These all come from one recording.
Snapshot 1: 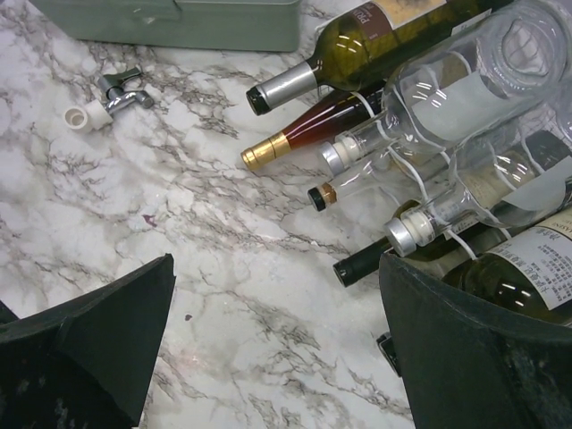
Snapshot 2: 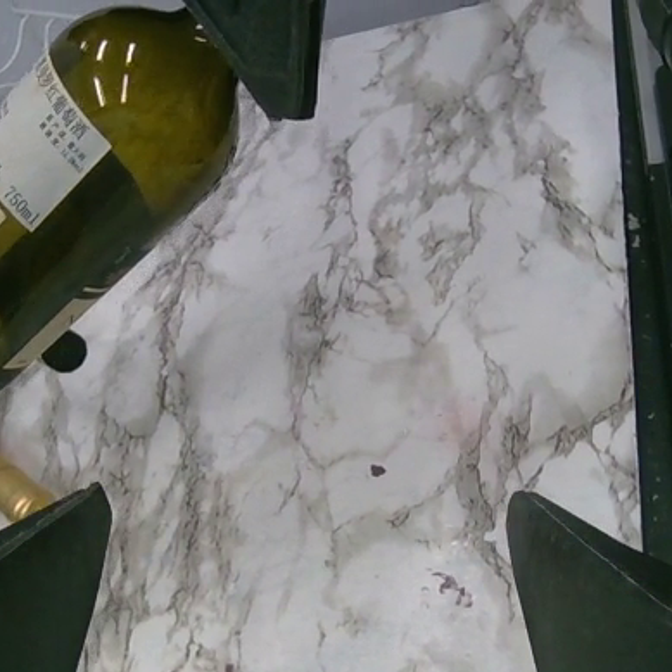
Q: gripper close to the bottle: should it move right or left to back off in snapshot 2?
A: right
